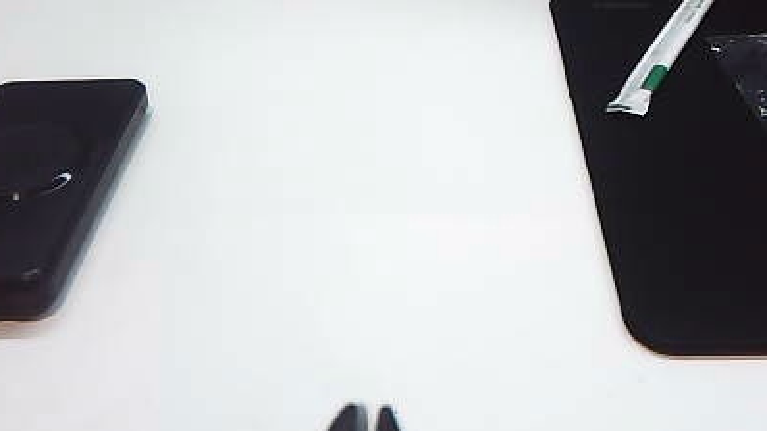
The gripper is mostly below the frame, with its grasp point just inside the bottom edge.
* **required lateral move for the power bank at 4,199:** left
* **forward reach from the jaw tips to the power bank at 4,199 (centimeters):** 19.7
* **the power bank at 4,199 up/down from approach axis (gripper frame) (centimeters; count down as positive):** 12.9
